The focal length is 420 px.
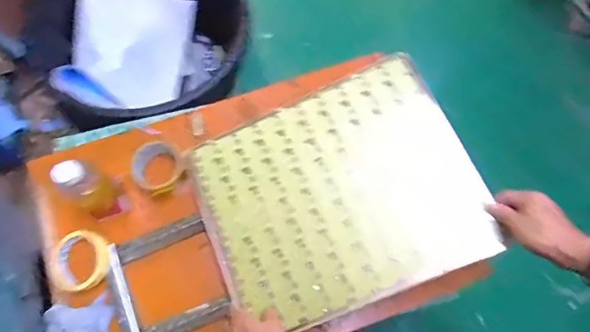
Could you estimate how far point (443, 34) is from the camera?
6.889 ft

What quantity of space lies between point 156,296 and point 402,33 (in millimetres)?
1915

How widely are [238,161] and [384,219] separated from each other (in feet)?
0.828

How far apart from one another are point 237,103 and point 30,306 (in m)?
0.489

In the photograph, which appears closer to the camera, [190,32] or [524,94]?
[190,32]

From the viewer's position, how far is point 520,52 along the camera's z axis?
1858mm

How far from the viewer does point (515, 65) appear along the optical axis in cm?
190.8

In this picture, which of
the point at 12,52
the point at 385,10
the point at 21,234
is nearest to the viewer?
the point at 21,234

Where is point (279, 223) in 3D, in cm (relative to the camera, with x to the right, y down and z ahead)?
(-2.5, 9.1, 66.7)

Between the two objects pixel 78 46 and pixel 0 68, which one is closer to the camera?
pixel 78 46

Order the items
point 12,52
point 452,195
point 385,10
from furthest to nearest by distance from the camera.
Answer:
point 385,10 > point 12,52 > point 452,195

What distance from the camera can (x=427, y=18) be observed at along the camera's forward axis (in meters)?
2.085

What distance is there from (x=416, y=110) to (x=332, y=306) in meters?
0.327

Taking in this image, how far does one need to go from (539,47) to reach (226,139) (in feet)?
5.218

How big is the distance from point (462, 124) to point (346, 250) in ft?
6.100

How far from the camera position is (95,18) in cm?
104.2

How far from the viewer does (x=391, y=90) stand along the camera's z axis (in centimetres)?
68.8

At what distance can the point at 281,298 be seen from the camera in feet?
2.085

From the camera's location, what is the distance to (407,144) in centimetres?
67.0

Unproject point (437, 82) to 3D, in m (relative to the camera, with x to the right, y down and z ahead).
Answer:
(0.763, -0.447, 2.294)

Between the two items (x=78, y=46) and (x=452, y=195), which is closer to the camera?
(x=452, y=195)

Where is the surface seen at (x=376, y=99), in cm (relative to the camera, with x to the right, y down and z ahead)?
(12.9, -10.5, 67.8)

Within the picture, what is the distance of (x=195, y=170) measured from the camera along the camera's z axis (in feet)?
2.314
